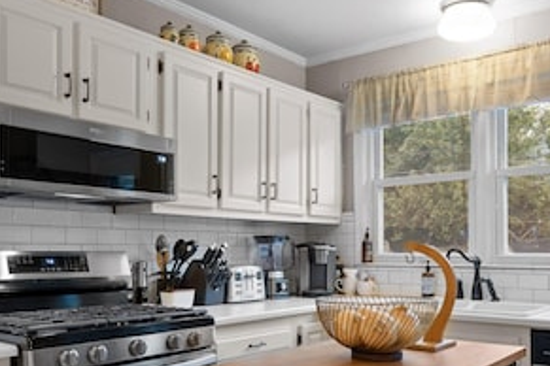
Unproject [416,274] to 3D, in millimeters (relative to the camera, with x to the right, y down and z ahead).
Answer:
(897, 583, 3647)

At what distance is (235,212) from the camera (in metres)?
3.25

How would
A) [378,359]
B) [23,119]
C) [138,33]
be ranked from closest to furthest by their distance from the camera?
[378,359] → [23,119] → [138,33]

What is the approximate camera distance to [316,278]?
3.83 metres

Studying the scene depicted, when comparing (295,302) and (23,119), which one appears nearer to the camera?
(23,119)

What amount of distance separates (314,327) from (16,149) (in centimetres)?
174

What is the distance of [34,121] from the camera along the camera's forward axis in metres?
2.35

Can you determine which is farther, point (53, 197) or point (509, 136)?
point (509, 136)

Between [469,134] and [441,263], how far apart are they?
7.27 ft

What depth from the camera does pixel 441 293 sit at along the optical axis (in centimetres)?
354

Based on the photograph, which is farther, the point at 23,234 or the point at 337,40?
the point at 337,40

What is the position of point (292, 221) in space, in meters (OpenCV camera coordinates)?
(0.11, 0.26, 3.76)

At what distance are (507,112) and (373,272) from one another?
1275 mm

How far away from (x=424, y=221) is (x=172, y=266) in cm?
162

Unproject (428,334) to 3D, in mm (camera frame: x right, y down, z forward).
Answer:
(437, 434, 1625)

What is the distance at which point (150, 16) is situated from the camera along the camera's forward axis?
10.9 feet

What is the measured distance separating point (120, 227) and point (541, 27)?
251 centimetres

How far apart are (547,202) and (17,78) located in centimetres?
272

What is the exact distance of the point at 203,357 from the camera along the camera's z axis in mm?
2395

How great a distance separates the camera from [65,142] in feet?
8.03

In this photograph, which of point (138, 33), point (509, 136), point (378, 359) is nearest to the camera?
point (378, 359)

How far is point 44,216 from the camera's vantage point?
273 cm

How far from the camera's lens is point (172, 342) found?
228 cm
